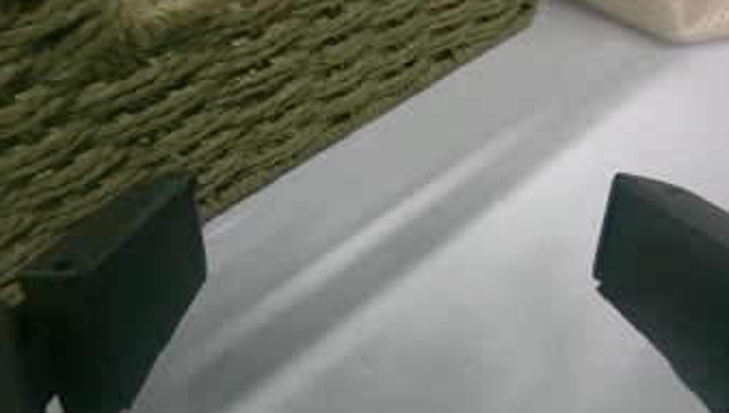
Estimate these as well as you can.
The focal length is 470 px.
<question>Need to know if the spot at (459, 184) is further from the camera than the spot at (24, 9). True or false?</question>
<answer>true</answer>
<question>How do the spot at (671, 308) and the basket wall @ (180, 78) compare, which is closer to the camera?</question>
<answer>the spot at (671, 308)</answer>
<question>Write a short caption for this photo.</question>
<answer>Open gripper beside a woven basket</answer>
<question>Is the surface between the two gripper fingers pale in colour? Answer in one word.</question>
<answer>Yes</answer>
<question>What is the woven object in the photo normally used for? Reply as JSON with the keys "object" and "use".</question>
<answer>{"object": "woven basket", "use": "holding or storing things"}</answer>
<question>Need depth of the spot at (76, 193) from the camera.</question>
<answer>12.0 cm</answer>
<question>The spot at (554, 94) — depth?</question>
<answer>19.6 cm</answer>
